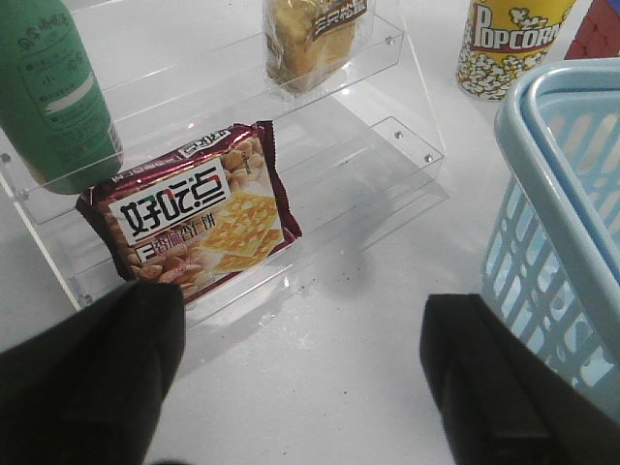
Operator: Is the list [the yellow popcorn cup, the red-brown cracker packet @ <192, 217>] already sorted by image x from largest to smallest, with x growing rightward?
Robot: yes
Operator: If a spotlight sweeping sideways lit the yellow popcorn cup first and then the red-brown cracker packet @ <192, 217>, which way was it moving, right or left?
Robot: left
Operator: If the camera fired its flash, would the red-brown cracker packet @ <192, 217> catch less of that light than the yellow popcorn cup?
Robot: no
